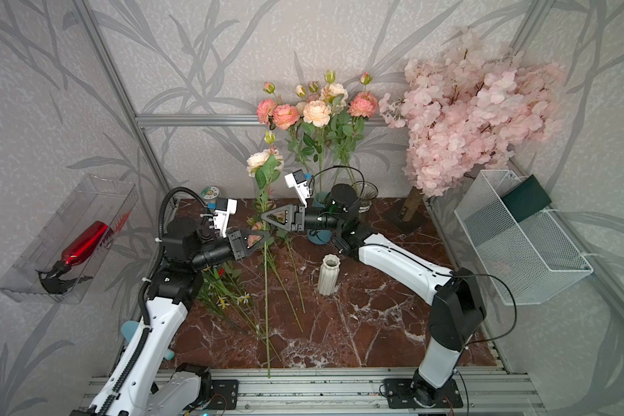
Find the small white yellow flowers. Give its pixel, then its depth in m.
(220, 303), 0.854 m
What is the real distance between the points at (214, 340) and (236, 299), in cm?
13.7
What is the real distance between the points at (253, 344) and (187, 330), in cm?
22.0
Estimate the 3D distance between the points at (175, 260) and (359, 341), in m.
0.612
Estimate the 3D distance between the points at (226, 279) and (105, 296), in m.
0.364
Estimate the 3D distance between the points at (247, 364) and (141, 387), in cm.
43.9
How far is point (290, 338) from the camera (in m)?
0.852
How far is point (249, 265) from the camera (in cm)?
101.9
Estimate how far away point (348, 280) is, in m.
0.981
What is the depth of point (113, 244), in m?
0.698
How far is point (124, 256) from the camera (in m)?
0.934
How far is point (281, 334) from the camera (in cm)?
86.0
